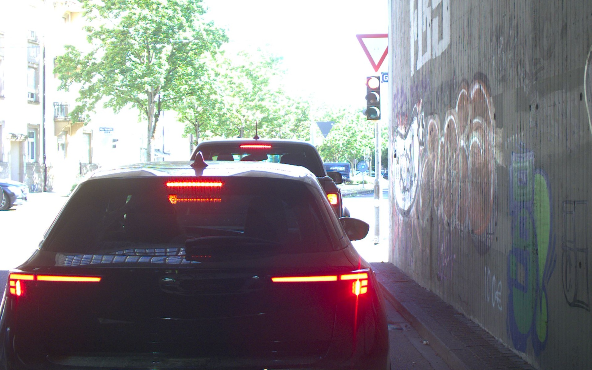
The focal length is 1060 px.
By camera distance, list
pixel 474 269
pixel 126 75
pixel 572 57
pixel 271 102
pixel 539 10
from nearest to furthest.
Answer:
pixel 572 57 → pixel 539 10 → pixel 474 269 → pixel 126 75 → pixel 271 102

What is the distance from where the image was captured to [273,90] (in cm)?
7809

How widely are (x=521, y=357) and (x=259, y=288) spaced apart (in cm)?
418

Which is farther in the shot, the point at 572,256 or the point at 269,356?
the point at 572,256

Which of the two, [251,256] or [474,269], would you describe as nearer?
[251,256]

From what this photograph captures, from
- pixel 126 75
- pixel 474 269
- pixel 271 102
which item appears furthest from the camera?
pixel 271 102

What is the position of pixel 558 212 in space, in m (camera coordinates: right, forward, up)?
(1.74, 6.98, -0.21)

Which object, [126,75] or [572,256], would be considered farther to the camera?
[126,75]

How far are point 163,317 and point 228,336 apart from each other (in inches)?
10.9

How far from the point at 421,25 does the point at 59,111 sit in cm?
5010

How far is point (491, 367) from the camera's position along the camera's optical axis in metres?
7.76

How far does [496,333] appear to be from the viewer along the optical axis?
8.97m

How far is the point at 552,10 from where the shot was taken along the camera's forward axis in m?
7.11

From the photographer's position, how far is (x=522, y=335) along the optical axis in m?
7.93

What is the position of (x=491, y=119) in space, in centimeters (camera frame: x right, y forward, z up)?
(169, 905, 53)

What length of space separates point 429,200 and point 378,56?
290 inches

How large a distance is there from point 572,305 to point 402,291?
571cm

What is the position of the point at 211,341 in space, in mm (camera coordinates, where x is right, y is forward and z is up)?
(-335, 4313, -648)

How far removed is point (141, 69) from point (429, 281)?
143 ft

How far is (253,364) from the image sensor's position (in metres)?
4.27

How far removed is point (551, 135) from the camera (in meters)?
7.07

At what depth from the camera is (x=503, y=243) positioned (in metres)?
8.61

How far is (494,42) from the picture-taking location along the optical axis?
29.6 feet
